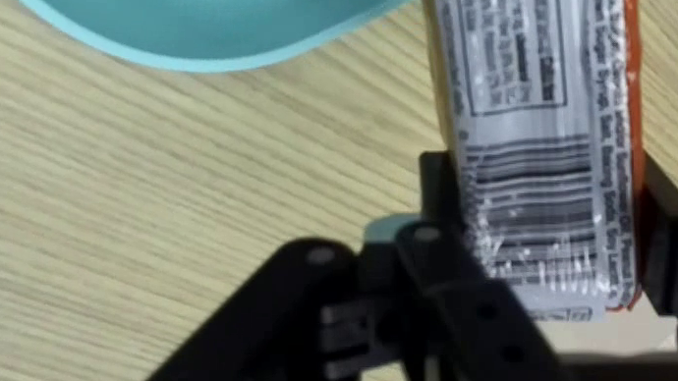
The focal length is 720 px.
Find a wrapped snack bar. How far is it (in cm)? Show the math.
Position in the image: (535, 8)
Opposite edges: (430, 49), (639, 40)
Span in the image = sqrt((639 - 430)^2 + (49 - 40)^2) = 209 px
True span: about 4.0 cm
Depth = focal length * true span / span in the image = 720 * 4.0 / 209 = 13.8 cm
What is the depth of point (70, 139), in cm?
22.4
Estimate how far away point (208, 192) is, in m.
0.248
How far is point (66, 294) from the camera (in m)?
0.245
